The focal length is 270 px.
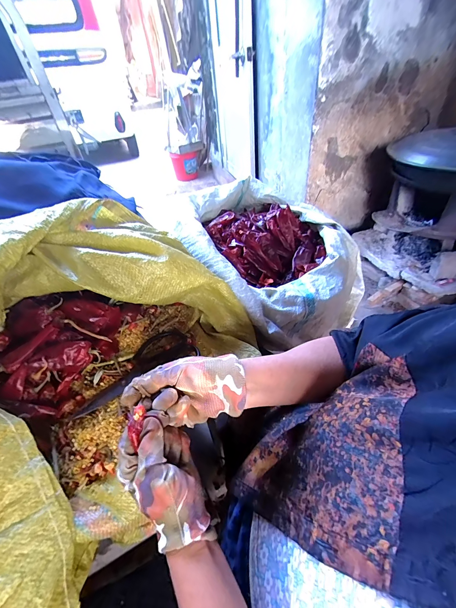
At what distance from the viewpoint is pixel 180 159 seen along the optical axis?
7.573ft

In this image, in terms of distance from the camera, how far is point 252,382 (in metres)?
0.318

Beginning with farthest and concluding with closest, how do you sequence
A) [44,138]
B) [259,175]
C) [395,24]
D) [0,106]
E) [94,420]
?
1. [259,175]
2. [44,138]
3. [0,106]
4. [395,24]
5. [94,420]

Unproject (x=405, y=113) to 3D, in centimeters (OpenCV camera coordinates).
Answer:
(99.3, -106.7, 153.2)

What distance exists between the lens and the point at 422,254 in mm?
1367

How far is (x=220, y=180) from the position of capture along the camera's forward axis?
7.792 ft

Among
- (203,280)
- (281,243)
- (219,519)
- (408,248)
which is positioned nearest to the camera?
(203,280)

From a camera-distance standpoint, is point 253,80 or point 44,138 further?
point 253,80

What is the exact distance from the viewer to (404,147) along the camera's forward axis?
1125mm

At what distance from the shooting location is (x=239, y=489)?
363 mm

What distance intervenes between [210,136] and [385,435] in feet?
7.623

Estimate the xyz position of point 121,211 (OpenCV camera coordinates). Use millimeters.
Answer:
(-199, -173, 509)

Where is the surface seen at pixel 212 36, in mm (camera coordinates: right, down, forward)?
(-79, -1385, 1414)

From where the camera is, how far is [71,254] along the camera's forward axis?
395 mm

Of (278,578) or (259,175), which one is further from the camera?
(259,175)

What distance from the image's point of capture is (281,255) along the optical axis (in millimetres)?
689

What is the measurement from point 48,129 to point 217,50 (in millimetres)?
958

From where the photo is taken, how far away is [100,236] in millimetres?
423

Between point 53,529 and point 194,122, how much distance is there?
287.0 cm

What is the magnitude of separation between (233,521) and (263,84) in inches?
60.58

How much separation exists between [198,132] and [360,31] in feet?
6.549

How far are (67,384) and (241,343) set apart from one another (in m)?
0.285

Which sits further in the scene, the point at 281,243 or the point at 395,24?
the point at 395,24
